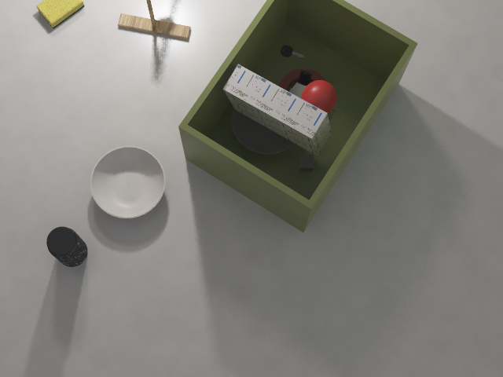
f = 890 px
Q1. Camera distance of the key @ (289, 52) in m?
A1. Approximately 1.97 m.

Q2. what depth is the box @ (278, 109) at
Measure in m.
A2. Approximately 1.71 m.

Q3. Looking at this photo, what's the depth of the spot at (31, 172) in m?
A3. Approximately 1.90 m.

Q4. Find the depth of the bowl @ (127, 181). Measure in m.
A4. Approximately 1.89 m.

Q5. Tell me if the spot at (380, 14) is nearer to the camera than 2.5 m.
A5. Yes.

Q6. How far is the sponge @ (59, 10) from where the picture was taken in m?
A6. Approximately 1.97 m.

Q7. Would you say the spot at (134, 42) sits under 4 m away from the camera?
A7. Yes.

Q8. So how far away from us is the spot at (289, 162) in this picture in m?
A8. Approximately 1.91 m.

